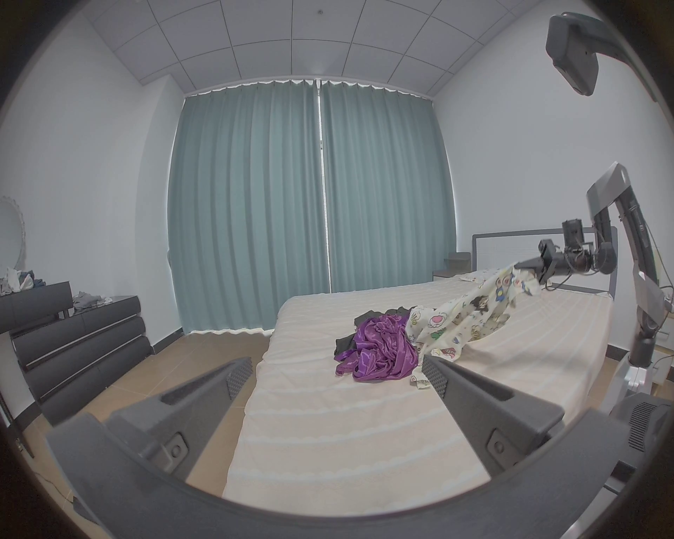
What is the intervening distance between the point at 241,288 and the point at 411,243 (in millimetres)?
1846

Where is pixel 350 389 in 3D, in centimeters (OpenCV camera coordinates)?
(3.7, 30.1, 40.5)

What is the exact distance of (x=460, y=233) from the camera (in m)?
1.941

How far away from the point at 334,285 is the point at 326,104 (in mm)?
2057

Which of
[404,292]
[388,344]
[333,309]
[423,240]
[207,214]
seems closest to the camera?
[388,344]

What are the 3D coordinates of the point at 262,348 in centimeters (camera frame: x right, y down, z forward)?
(-61.7, 67.1, 139.8)

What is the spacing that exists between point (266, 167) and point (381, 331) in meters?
1.802

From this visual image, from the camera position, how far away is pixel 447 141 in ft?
5.992

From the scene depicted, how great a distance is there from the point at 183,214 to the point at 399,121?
267.3cm

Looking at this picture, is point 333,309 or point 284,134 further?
point 284,134

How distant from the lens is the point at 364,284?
186.0 centimetres

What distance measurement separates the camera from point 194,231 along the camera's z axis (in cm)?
153.2

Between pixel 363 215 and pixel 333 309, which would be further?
pixel 363 215

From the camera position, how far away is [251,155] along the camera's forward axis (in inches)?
61.26

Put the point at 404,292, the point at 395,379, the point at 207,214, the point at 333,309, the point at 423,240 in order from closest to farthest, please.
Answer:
the point at 395,379 → the point at 333,309 → the point at 404,292 → the point at 207,214 → the point at 423,240

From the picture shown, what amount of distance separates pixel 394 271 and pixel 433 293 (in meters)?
0.703

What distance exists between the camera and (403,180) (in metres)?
1.845

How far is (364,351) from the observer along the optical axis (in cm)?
48.0

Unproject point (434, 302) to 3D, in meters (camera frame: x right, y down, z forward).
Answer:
(0.602, 0.202, 1.017)

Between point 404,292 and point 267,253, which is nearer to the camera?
point 404,292

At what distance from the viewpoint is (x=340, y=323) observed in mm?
846

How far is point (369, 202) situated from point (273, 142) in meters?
1.185

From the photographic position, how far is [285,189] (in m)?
1.649
